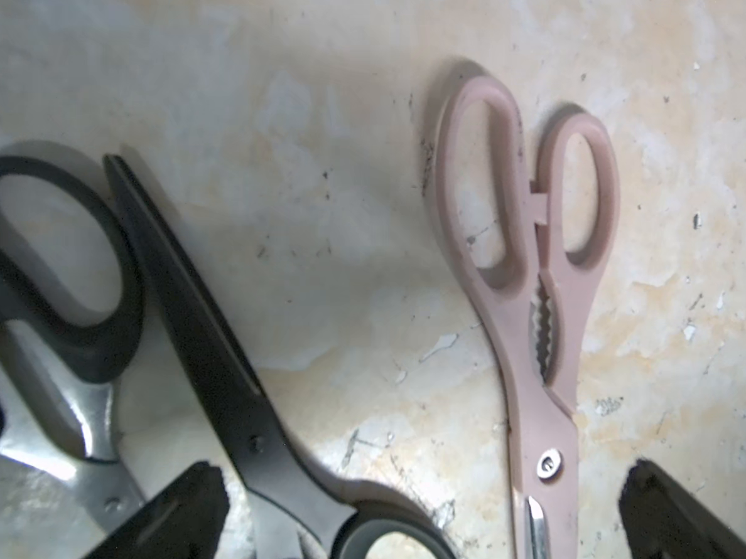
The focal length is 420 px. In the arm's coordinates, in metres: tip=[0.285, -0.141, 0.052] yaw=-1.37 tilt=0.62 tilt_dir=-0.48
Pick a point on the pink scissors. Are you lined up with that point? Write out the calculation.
Pink scissors: at (532, 287)
Spot straight below the gripper: (382, 415)
Gap right in the picture ≈ 0.050 m
Gap up in the picture ≈ 0.036 m
Picture right, in the arm's axes = (cos(yaw), sin(yaw)) = (cos(-1.37), sin(-1.37)) = (0.199, -0.980)
Picture up, in the arm's axes = (-sin(yaw), cos(yaw)) = (0.980, 0.199)
Move = gap right * picture right + gap up * picture up = 0.050 * (0.199, -0.980) + 0.036 * (0.980, 0.199) = (0.045, -0.042) m
Target = tip + move = (0.285, -0.141) + (0.045, -0.042) = (0.330, -0.183) m
Length of the move = sqrt(0.045^2 + (-0.042)^2) = 0.062 m
Lined up (within 0.02 m)? 0.062 >= 0.02, so no
